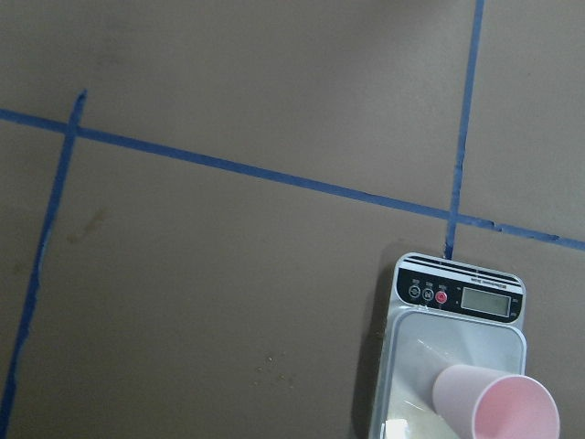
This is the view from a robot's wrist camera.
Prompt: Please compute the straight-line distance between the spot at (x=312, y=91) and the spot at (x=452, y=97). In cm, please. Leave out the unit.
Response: 16.2

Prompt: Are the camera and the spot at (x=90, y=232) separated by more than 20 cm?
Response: yes

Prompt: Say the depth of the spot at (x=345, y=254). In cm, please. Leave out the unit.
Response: 44.2

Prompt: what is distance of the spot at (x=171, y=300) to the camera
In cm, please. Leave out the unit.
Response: 41.0

